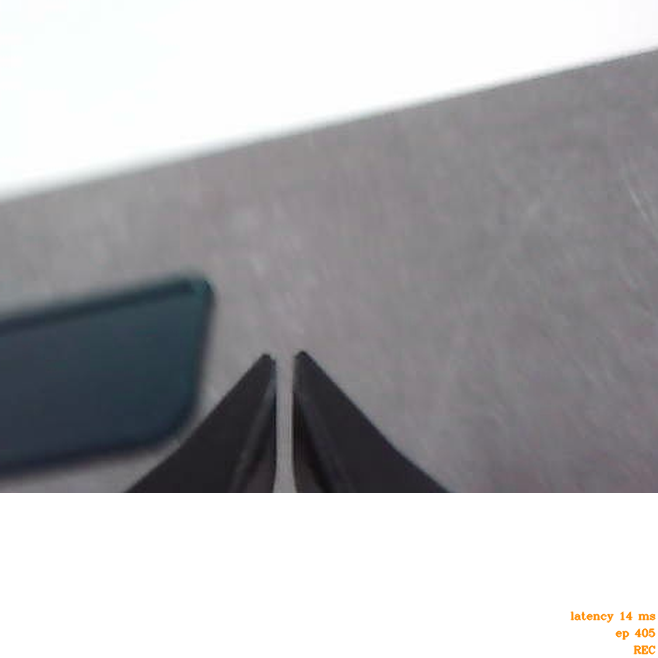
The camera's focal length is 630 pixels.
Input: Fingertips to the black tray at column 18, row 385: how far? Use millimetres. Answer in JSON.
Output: {"result_mm": 355}
